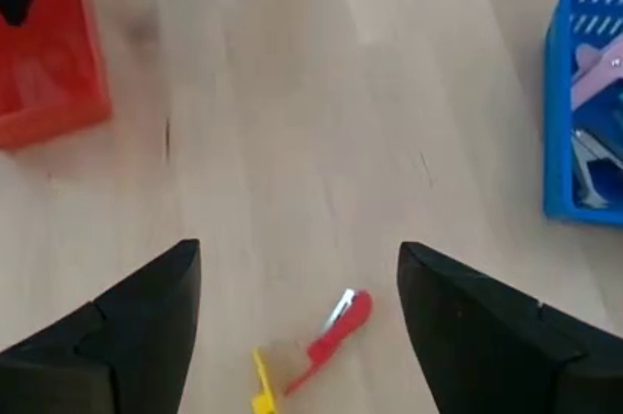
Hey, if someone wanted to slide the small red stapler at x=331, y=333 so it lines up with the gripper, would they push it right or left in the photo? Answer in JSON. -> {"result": "left"}
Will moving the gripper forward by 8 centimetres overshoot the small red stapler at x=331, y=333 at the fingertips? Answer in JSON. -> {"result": false}
